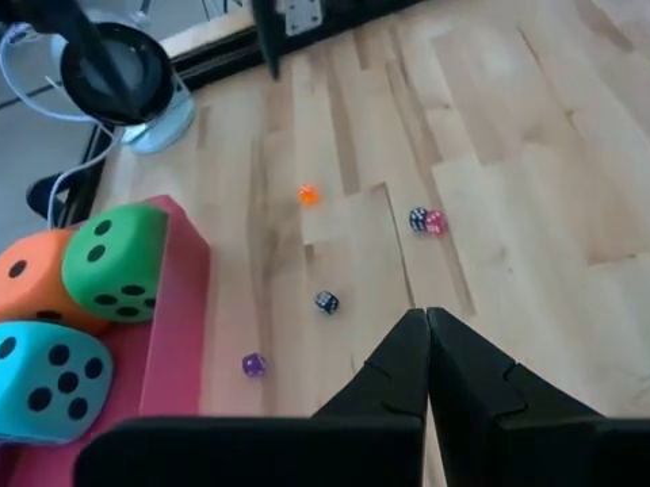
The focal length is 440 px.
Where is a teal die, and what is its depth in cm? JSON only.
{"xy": [33, 367], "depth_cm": 31.6}
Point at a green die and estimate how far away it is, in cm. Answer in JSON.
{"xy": [114, 254], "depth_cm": 34.6}
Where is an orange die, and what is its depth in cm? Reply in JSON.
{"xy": [23, 292], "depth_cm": 35.2}
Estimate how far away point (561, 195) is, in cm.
35.4
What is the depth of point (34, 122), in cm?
258.5
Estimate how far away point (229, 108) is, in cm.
55.3
